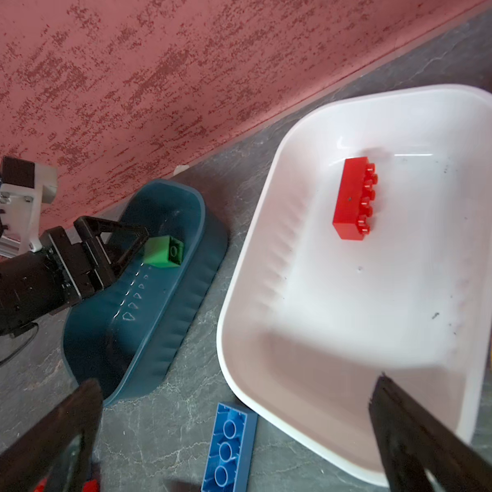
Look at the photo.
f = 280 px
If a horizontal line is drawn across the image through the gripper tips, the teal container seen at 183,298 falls above it.
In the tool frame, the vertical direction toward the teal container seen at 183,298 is down.
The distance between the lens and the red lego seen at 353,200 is 24 centimetres.
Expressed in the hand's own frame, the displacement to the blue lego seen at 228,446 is 0 centimetres to the left, 17 centimetres down and 8 centimetres forward.
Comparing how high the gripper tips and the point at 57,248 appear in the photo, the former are lower.
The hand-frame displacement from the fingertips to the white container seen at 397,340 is 13 centimetres to the right, 7 centimetres down and 9 centimetres forward.
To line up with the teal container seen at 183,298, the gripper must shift left.
